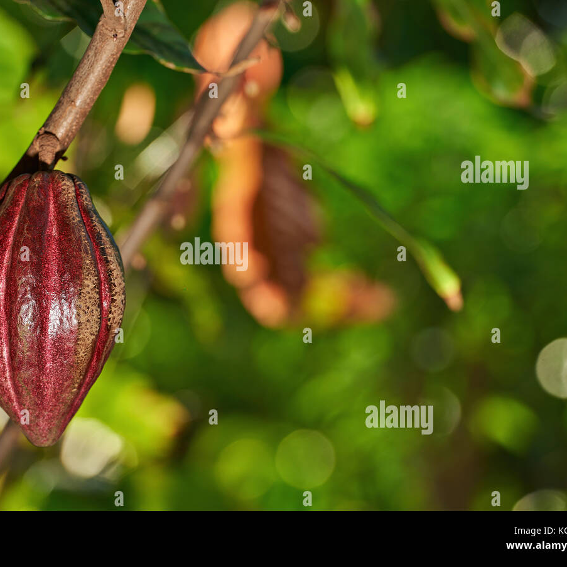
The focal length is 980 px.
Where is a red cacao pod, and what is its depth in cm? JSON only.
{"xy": [39, 299], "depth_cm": 58.6}
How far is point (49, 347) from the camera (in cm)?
59.1
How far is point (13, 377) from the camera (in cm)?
59.8
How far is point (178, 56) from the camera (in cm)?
67.8
